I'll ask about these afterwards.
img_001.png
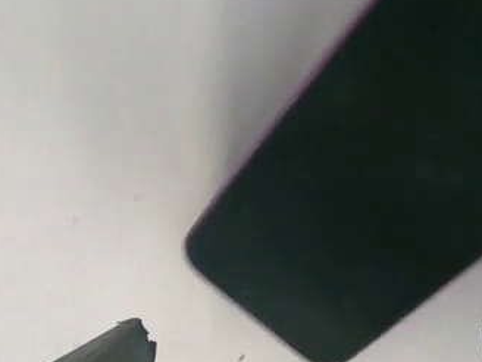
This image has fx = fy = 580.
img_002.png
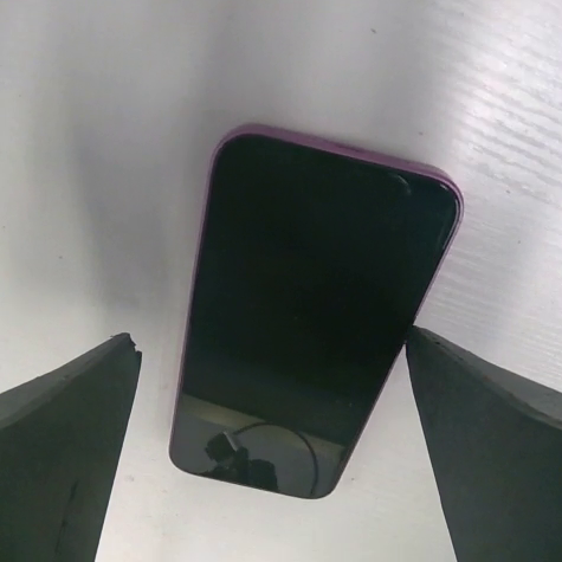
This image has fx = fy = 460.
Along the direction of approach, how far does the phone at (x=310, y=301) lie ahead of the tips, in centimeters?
0.7
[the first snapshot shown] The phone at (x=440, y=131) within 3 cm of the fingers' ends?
No.
